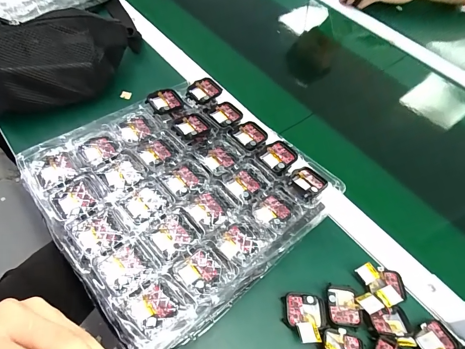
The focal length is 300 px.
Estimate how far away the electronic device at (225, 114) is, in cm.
41.7
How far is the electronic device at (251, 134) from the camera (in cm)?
39.8
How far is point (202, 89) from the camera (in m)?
0.43
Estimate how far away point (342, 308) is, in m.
0.33
